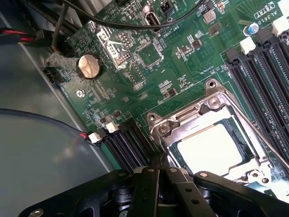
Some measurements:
which is deeper the spot at <269, 164> or the spot at <11, 171>
Answer:
The spot at <269, 164>
Given 230 millimetres, is the motherboard near <149, 68> nearer the camera than that? Answer yes or no.
Answer:
Yes
What's the depth to the spot at <89, 64>?
Answer:
152 millimetres
depth of the cpu near <212, 149>
Answer:
146 millimetres
